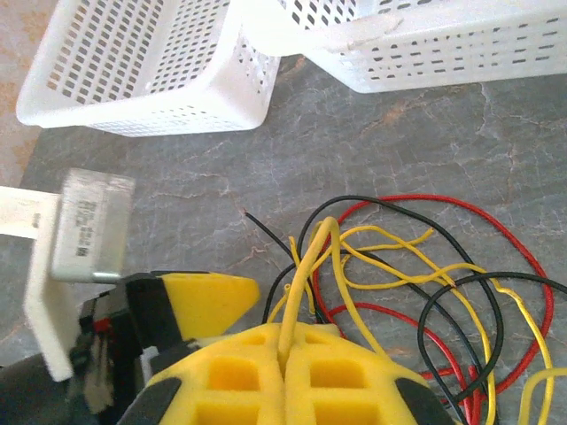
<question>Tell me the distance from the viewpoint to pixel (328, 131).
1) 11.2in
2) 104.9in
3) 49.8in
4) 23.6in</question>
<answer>1) 11.2in</answer>
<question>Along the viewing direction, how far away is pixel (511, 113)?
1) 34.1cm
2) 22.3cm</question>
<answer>2) 22.3cm</answer>
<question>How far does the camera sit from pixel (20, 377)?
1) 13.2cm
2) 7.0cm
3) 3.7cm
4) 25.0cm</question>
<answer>1) 13.2cm</answer>
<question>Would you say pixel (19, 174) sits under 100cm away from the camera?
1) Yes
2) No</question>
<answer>1) Yes</answer>
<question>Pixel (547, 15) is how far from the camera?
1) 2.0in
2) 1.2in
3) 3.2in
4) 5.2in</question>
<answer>4) 5.2in</answer>
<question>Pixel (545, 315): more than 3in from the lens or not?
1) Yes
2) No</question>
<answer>1) Yes</answer>
